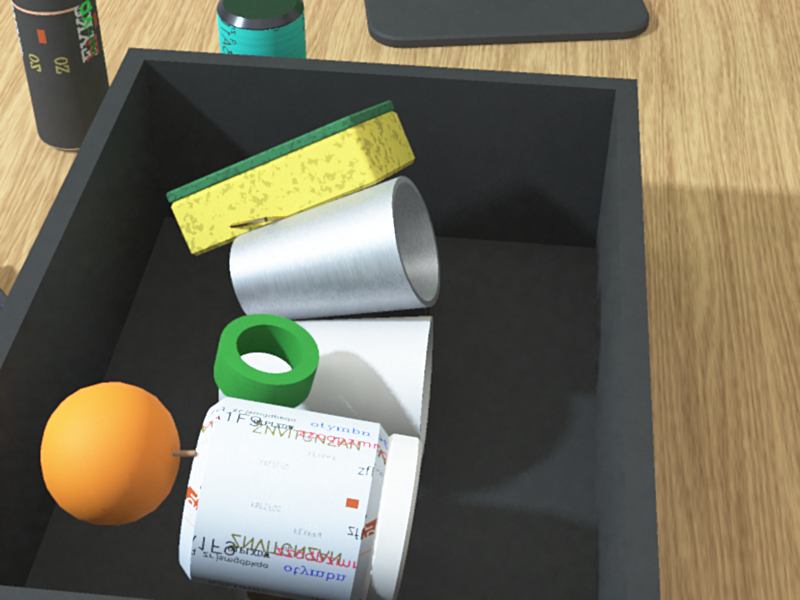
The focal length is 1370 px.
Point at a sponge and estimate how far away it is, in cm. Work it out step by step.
Pixel: (292, 177)
Opposite edges: (179, 224), (403, 132)
Size in the image = √((403 − 179)² + (224 − 132)²) = 242 px
Actual size ≈ 13.1 cm
Distance from the camera = focal length × actual size / size in the image = 1370 × 13.1 / 242 = 74.2 cm
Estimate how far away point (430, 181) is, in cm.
83.9
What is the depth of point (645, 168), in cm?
92.8
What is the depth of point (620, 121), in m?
0.76
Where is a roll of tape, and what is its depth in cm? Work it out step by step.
Pixel: (273, 343)
Opposite edges: (218, 349), (316, 369)
Size in the image = √((316 − 218)² + (369 − 349)²) = 100 px
Actual size ≈ 4.6 cm
Distance from the camera = focal length × actual size / size in the image = 1370 × 4.6 / 100 = 63.0 cm
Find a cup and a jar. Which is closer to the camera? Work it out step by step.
Cup: pixel (341, 257), depth ≈ 67.2 cm
Jar: pixel (299, 504), depth ≈ 57.0 cm
Depths: 57.0 < 67.2
Closer: jar
